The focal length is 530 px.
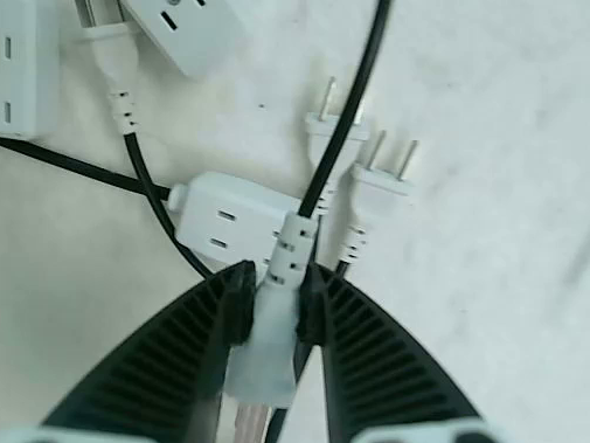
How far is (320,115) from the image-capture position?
19.2 cm

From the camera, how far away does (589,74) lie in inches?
7.39

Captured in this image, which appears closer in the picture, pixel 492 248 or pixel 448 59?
pixel 448 59

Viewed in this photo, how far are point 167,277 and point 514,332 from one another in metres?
0.151

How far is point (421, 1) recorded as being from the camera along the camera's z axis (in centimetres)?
18.2

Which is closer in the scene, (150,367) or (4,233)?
(150,367)

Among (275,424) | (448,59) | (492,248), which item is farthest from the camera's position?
(275,424)

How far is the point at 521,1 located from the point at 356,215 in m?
0.094

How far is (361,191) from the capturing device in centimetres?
19.5

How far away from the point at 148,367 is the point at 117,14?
137mm

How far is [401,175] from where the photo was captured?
20.0 cm

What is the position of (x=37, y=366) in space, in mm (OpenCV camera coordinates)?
(-118, 66, 245)

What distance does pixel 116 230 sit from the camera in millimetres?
220

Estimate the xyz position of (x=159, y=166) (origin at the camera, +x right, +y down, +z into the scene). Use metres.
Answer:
(-0.053, -0.022, 0.209)

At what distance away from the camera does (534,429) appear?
0.244m

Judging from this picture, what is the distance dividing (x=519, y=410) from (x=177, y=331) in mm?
195

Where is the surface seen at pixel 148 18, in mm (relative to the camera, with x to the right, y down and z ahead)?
(-47, -66, 172)

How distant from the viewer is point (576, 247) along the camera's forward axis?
212 mm

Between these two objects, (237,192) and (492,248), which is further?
(492,248)

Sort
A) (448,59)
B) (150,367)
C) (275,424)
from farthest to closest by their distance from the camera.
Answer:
1. (275,424)
2. (448,59)
3. (150,367)

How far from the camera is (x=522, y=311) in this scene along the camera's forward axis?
0.732 feet

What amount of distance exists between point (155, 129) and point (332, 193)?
0.237ft

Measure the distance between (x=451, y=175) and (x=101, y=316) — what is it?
161 millimetres
